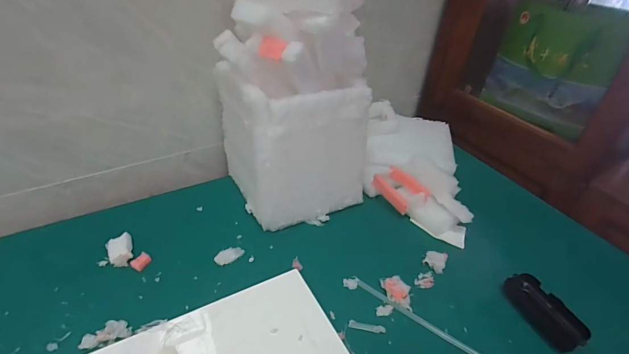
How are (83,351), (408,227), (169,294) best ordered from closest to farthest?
1. (83,351)
2. (169,294)
3. (408,227)

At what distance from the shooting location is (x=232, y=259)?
1.805 feet

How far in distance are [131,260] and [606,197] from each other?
0.838 m

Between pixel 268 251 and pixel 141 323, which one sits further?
pixel 268 251

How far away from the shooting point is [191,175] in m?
0.733

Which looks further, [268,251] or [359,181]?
[359,181]

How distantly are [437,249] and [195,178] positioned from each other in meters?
0.497

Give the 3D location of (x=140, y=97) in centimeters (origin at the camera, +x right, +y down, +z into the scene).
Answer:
(-30.2, -13.9, 60.7)

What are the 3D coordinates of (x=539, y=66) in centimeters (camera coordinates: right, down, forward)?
(49.5, -24.1, 76.9)

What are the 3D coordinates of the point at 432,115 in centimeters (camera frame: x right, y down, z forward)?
(30.9, -16.0, 91.8)

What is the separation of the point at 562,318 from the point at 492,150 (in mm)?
437

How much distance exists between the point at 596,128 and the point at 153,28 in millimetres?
782

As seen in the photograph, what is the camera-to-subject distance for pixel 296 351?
1.425ft

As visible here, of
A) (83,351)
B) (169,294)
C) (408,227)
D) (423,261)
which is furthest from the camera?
(408,227)

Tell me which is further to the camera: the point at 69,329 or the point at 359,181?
the point at 359,181

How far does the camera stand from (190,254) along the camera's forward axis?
0.551m

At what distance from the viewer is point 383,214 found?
25.83 inches

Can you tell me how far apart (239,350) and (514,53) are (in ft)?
2.736

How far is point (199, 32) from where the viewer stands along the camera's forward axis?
58.2 centimetres

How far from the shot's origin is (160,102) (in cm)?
62.6

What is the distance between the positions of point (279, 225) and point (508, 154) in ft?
1.831

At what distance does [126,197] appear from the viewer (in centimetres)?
68.7

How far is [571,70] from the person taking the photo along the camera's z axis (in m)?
0.733
